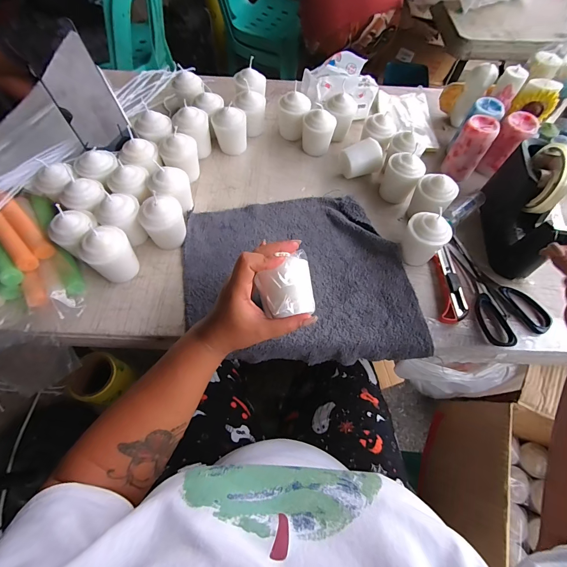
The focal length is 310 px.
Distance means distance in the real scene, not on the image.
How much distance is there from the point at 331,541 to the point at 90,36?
63.68 inches

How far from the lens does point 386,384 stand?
0.94 meters

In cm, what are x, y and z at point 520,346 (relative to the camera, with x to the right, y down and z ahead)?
(31.4, 8.3, 40.6)

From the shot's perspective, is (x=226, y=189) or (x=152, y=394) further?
(x=226, y=189)

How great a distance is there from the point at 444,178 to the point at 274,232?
0.854 feet

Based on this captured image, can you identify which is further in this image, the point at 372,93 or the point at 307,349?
the point at 372,93

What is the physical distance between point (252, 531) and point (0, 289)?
1.369ft

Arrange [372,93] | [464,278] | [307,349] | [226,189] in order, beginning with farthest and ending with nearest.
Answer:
[372,93], [226,189], [464,278], [307,349]

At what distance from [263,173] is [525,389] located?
55.4 cm

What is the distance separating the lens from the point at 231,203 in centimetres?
50.7

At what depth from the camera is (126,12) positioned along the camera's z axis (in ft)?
3.14

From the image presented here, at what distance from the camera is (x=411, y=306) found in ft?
1.38

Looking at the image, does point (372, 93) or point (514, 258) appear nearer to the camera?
point (514, 258)

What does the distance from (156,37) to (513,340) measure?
1.46 meters

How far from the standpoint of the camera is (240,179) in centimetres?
53.6

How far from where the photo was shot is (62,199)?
423mm

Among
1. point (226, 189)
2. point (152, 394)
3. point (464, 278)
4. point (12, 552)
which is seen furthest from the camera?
point (226, 189)

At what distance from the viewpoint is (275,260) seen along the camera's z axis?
1.018ft

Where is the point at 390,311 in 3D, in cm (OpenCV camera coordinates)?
(14.5, 3.8, 41.7)

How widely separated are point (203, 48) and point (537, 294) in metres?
1.97

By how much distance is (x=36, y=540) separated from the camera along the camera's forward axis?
0.743 feet

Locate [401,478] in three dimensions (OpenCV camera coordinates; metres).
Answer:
(0.171, 0.283, 0.446)

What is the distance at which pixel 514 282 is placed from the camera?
1.474 feet
